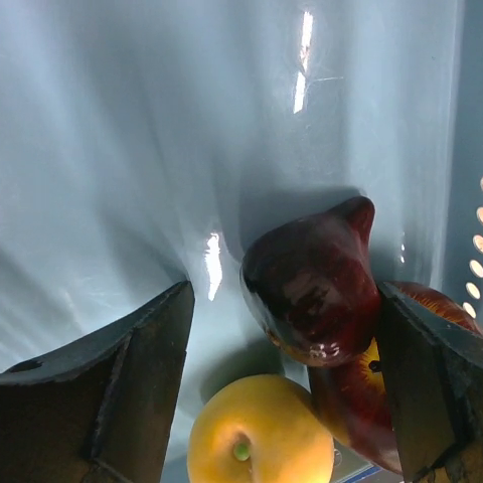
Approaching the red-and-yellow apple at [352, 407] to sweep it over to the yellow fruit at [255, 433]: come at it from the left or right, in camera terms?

Right

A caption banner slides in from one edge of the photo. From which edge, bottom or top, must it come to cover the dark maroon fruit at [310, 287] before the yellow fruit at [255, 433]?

Top

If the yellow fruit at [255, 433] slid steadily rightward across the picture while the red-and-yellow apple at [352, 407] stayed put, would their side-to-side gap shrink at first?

Yes

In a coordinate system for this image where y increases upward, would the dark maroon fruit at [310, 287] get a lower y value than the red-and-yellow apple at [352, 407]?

No

